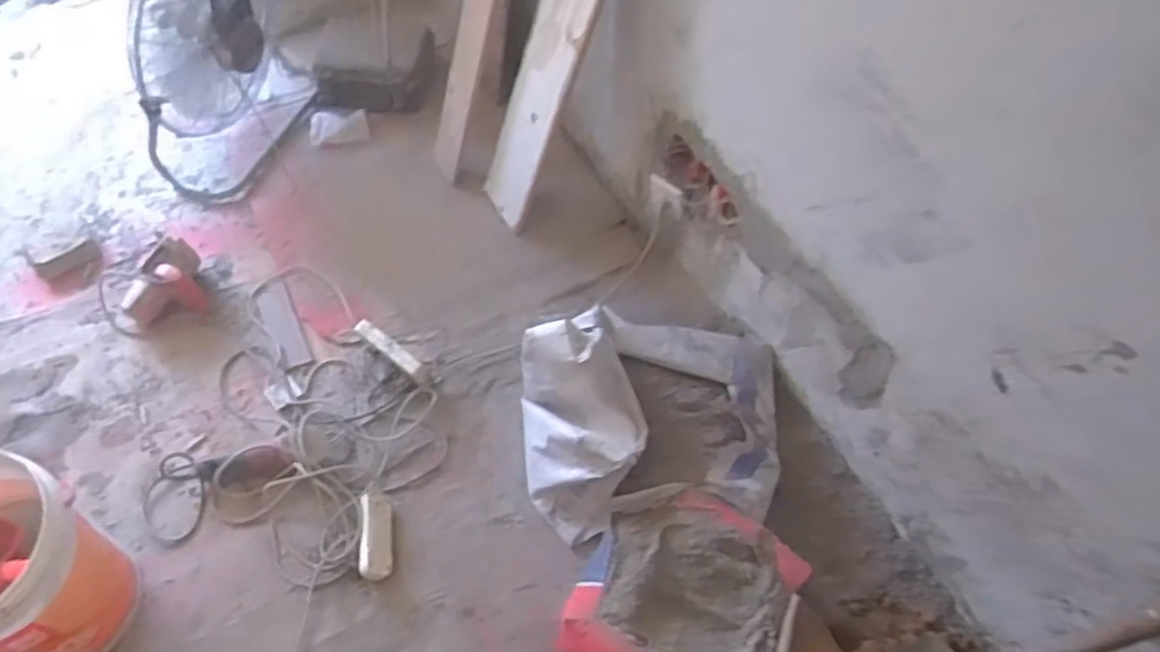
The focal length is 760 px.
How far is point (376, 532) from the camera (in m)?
1.445
